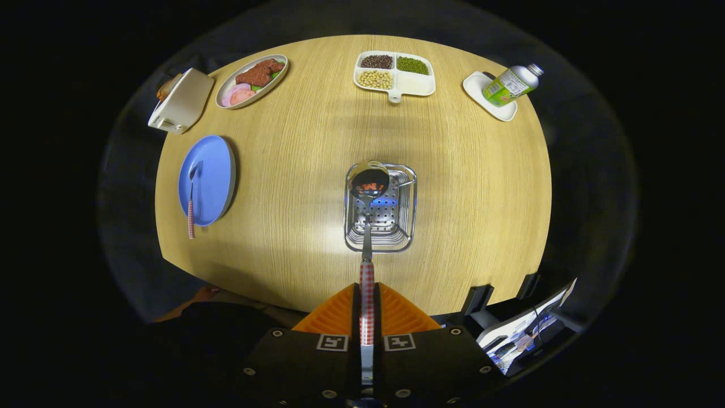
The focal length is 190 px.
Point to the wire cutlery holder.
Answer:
(409,212)

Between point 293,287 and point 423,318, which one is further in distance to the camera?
point 293,287

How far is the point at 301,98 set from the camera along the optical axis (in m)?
0.274

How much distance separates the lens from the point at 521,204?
0.898ft

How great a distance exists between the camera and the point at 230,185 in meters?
0.259

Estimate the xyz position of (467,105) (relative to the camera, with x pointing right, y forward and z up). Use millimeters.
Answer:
(192, 261, 234)

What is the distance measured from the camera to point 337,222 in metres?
0.289

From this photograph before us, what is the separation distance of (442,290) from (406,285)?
0.236ft

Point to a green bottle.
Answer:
[510,85]

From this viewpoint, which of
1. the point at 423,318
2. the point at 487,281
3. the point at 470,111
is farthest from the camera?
the point at 487,281

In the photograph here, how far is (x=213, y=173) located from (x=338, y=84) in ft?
1.073

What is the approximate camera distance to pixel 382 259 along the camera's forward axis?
0.949 ft

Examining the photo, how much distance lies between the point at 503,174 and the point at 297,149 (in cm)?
37.4

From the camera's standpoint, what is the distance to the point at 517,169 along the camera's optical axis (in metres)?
0.268

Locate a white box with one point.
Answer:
(182, 101)

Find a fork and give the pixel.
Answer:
(190, 203)

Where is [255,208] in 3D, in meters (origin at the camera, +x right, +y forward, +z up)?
(-0.202, 0.293, 0.006)

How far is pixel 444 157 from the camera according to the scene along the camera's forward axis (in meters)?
0.273

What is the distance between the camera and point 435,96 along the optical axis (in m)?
0.262

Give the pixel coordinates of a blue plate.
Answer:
[212, 170]

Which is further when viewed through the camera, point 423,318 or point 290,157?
point 290,157

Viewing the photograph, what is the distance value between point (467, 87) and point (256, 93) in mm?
421

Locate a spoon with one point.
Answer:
(368, 184)
